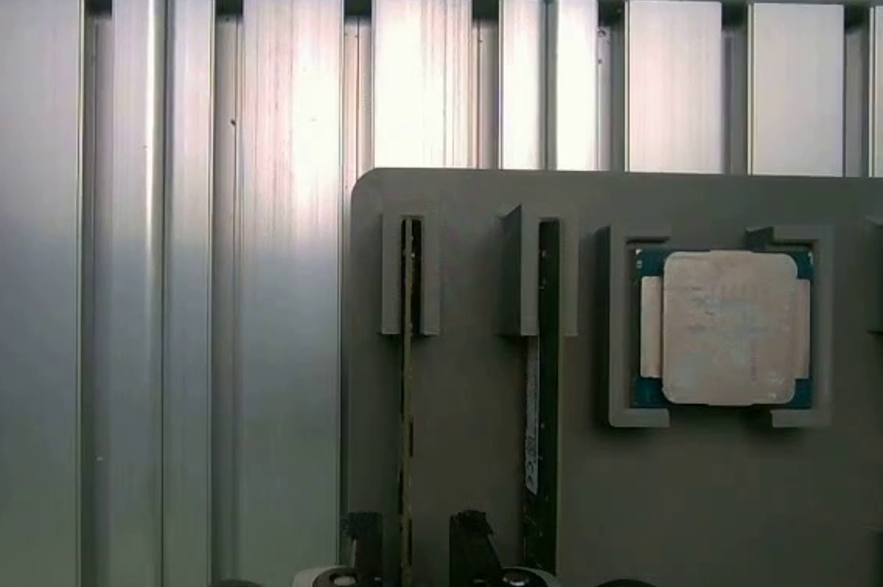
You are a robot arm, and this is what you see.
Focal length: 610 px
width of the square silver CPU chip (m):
0.040
